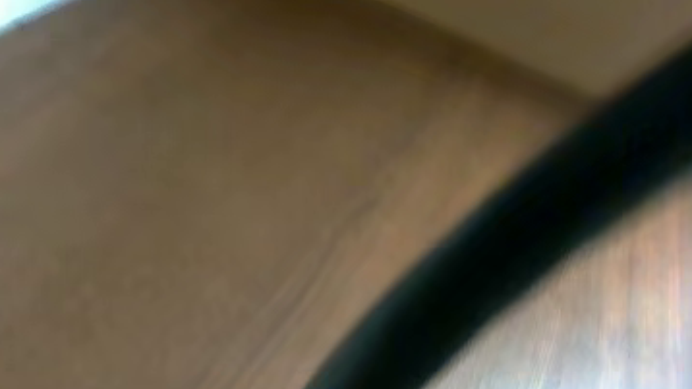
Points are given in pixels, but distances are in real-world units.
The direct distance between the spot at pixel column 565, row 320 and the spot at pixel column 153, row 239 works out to 35.6 centimetres.
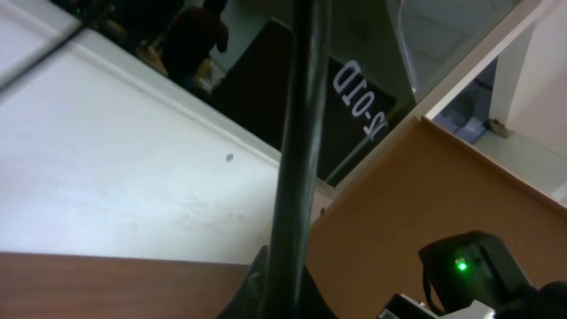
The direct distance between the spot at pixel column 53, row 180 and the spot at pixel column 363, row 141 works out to 90.8 centimetres.
